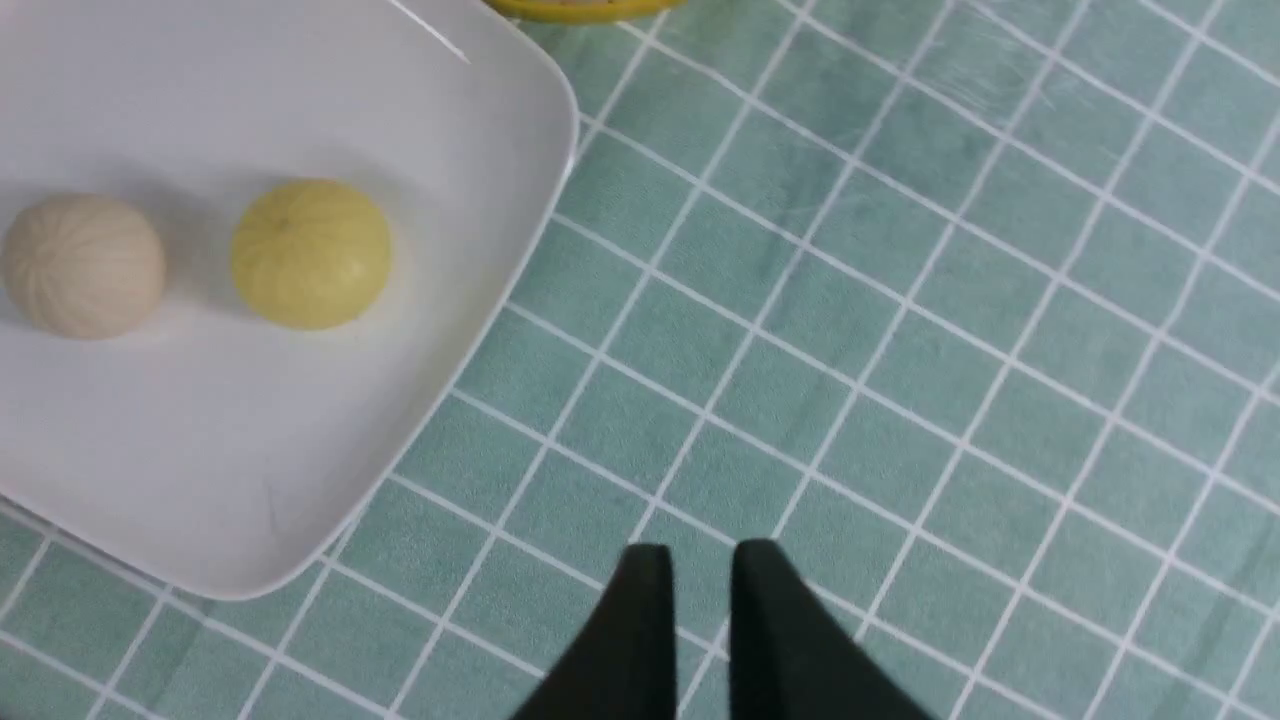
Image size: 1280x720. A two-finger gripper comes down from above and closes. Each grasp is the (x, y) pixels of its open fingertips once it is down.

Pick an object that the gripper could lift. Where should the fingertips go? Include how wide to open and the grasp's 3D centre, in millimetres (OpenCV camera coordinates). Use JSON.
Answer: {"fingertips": [[273, 353], [375, 170]], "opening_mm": 79, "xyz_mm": [-126, -44, 344]}

